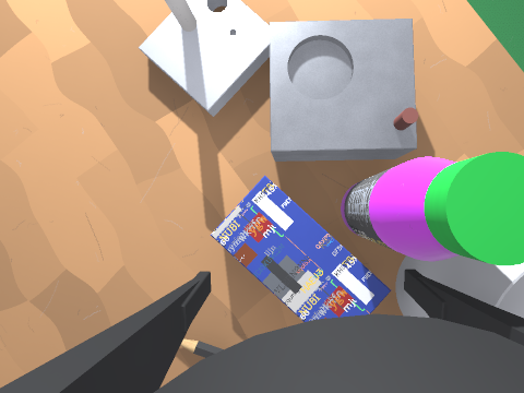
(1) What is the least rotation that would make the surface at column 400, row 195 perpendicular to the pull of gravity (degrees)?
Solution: 73
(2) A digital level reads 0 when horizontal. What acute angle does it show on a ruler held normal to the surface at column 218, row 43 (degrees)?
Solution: 90
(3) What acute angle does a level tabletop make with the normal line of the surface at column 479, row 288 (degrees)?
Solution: 0
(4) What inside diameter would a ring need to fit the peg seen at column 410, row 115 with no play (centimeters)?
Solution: 1
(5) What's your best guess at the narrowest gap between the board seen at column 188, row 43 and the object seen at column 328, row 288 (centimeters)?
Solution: 6
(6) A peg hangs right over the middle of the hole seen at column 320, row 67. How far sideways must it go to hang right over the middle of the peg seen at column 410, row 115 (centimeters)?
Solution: 6
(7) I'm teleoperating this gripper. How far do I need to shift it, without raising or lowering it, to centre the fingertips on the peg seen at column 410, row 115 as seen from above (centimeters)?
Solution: 11
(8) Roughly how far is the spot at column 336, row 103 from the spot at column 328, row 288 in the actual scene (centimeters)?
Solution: 12
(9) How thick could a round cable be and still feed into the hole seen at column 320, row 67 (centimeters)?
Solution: 4
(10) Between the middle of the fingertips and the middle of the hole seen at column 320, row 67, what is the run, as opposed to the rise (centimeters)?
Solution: 12
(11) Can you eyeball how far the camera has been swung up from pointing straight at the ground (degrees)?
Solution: 7
